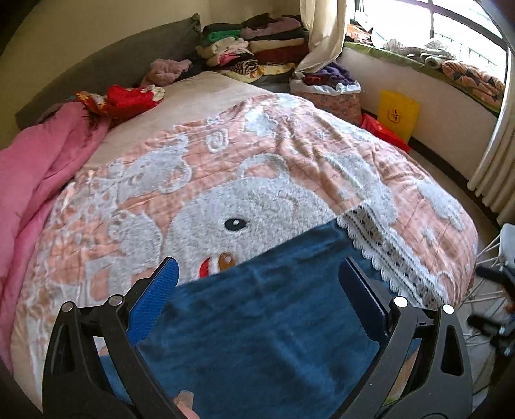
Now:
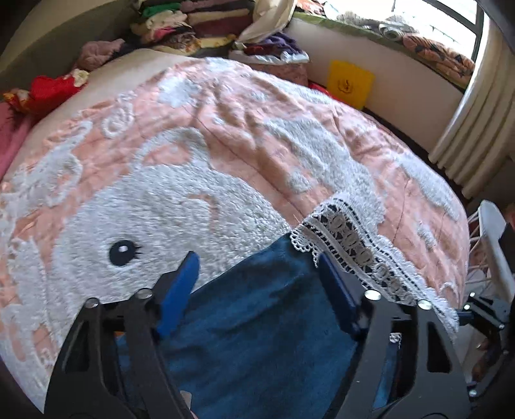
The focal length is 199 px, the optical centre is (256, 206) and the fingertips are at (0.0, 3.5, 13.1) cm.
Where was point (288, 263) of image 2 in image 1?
[335, 230]
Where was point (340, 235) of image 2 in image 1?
[364, 222]
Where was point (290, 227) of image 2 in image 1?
[337, 216]
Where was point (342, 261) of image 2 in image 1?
[364, 237]
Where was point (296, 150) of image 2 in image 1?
[344, 175]
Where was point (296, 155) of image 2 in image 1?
[344, 178]
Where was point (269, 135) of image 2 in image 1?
[328, 164]
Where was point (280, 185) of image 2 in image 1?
[333, 195]
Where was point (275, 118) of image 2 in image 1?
[332, 153]
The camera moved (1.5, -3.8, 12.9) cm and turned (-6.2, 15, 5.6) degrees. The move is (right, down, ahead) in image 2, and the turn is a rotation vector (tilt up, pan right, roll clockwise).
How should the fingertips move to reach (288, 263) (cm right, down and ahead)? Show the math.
Match in image 1: (335, 230)
Lens distortion: small
Without the rotation = (335, 230) rotated by (6.2, -15, -5.6) degrees = (280, 203)
Shift in y = 203 - 263 = -60 px
Pixels from centre = 203 - 206 = -3 px
Depth = (focal length * move down - pixels from centre * move ahead) / shift = (199 * (-3.8) - (-3) * 12.9) / (-60) = (-756.2 - (-38.7)) / (-60) = -717.5 / (-60) = 12.0 cm
Right of the camera = (x - centre x) * depth / focal length = (288 - 256) * 12.0 / 199 = 1.9 cm
Down from the camera = (y - centre y) * depth / focal length = (263 - 206) * 12.0 / 199 = 3.4 cm
From the fingertips = (right, down, depth) - fingertips = (1.9, 3.4, 12.0) - (0.0, 3.5, 13.1) = (1.9, -0.1, -1.1) cm
Would the fingertips close on that exact spot? maybe
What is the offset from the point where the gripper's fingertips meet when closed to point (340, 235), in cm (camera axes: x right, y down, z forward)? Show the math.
Match in image 1: (364, 222)
Lens distortion: large, but it mostly cancels out here
Without the rotation = (364, 222) rotated by (6.2, -15, -5.6) degrees = (304, 193)
Shift in y = 193 - 235 = -42 px
Pixels from centre = 193 - 206 = -13 px
Depth = (focal length * move down - pixels from centre * move ahead) / shift = (199 * (-3.8) - (-13) * 12.9) / (-42) = (-756.2 - (-167.7)) / (-42) = -588.5 / (-42) = 14.0 cm
Right of the camera ≈ 6.3 cm
Down from the camera ≈ 2.2 cm
From the fingertips = (right, down, depth) - fingertips = (6.3, 2.2, 14.0) - (0.0, 3.5, 13.1) = (6.3, -1.3, 0.9) cm
Would the fingertips close on that exact spot? no
